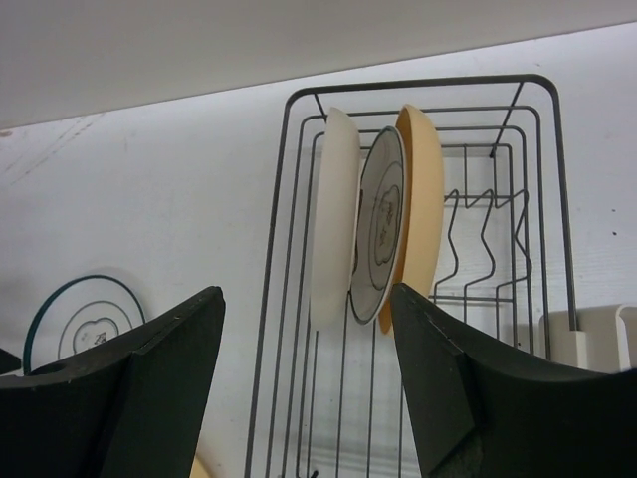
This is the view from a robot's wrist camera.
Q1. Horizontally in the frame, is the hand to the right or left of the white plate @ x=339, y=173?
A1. left

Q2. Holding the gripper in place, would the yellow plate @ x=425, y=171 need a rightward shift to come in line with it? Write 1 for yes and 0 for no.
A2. 0

